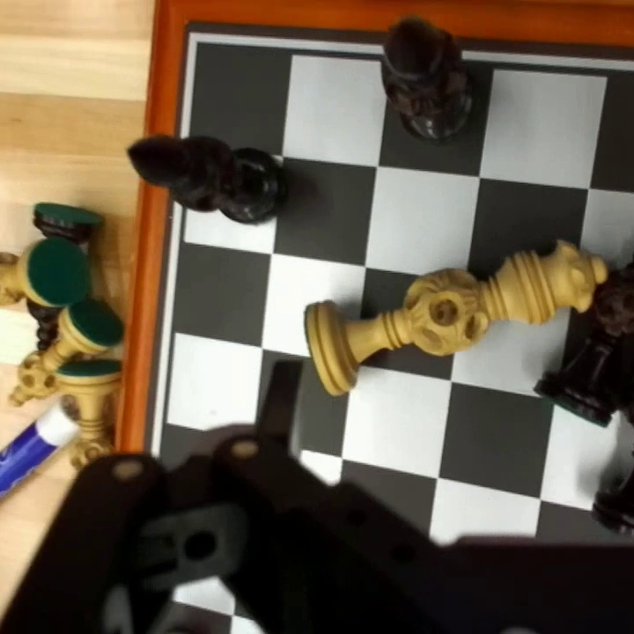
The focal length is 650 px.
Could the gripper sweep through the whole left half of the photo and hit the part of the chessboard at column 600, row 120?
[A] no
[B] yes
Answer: [A] no
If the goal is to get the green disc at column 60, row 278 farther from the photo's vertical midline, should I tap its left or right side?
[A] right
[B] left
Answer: [A] right
